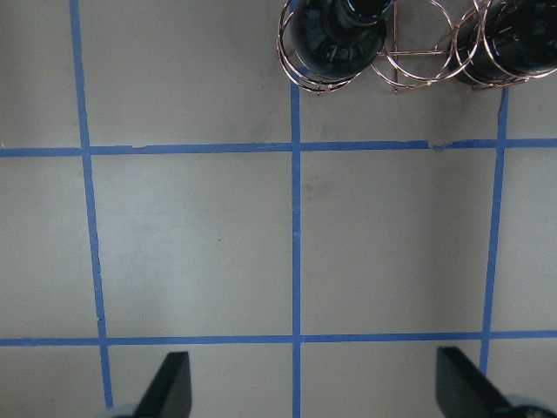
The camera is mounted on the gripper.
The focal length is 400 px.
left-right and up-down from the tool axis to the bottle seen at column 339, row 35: 2.7 cm to the right, then 16.3 cm up
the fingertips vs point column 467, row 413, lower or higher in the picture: higher
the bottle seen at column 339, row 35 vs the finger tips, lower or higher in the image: higher
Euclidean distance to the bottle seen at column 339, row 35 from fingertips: 20.4 cm
